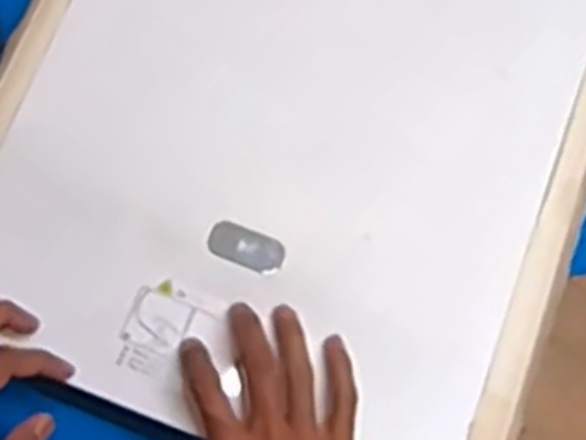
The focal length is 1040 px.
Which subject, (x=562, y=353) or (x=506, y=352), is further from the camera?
(x=562, y=353)

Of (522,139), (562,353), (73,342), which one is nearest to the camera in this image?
(73,342)

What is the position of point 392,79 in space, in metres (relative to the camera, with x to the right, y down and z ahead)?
(0.069, -0.098, 0.725)

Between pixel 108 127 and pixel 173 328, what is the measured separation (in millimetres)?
145

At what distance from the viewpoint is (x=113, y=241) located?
0.678 m

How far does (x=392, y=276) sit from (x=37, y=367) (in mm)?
238

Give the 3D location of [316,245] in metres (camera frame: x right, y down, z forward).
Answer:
(0.015, 0.016, 0.692)

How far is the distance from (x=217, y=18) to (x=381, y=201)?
173 millimetres

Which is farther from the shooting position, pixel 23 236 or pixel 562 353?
pixel 562 353

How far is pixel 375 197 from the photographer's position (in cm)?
70.1

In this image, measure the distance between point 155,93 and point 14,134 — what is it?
9.9cm

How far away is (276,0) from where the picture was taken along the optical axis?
733 millimetres

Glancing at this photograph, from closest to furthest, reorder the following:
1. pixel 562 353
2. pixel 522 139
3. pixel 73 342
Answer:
pixel 73 342 → pixel 522 139 → pixel 562 353

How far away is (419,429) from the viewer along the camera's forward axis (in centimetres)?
67.2

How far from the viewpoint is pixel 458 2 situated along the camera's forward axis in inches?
29.07

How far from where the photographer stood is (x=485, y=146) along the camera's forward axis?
2.345 feet

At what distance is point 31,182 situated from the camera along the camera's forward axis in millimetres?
682

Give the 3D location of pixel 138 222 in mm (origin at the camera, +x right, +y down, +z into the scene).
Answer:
(-102, 2, 682)

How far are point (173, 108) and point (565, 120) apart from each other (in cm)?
27.0

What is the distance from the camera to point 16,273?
667 millimetres

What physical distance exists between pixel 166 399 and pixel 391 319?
0.155 metres

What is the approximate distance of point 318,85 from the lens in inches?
28.40
